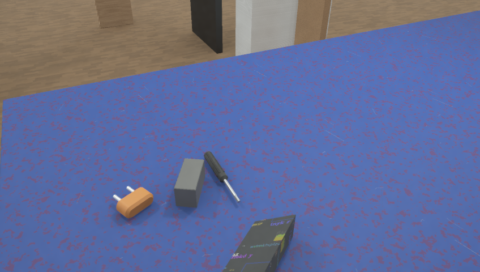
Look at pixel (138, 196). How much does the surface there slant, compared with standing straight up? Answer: 89°.
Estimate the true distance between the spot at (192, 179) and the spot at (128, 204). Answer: 3 inches.
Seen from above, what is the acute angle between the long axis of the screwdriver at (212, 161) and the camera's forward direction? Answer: 26°.
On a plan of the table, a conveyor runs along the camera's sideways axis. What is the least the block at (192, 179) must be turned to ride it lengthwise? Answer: 84°.
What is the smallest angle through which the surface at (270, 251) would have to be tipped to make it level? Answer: 37°.
